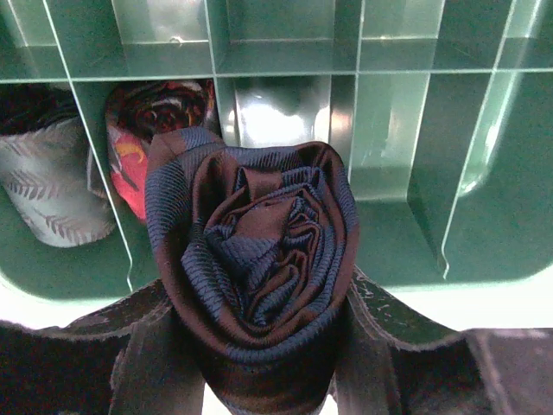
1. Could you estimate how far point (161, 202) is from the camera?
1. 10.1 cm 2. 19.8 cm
1.
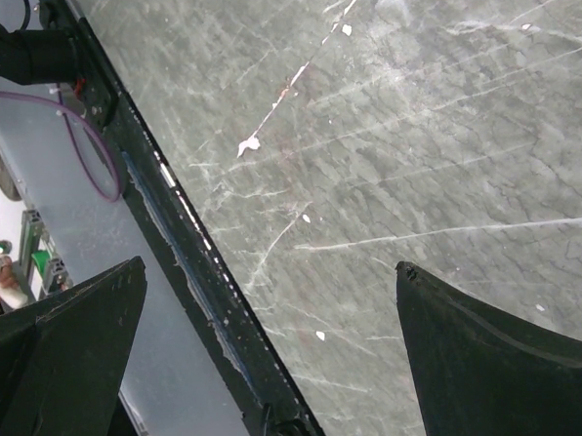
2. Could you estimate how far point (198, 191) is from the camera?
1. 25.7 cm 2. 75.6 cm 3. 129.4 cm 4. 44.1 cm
4.
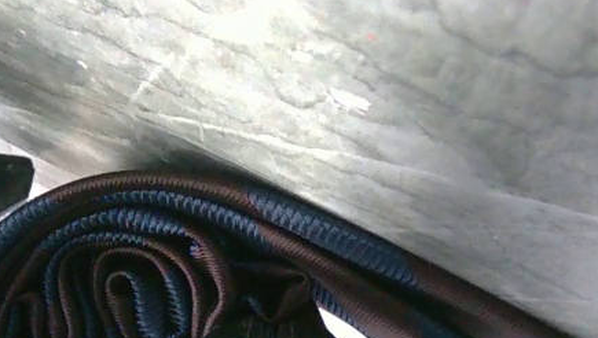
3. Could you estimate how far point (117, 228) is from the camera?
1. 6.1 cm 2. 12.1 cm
2.
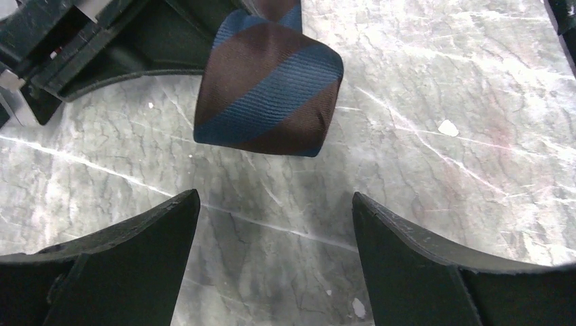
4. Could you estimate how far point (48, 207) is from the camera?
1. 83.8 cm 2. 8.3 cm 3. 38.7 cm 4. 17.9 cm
4.
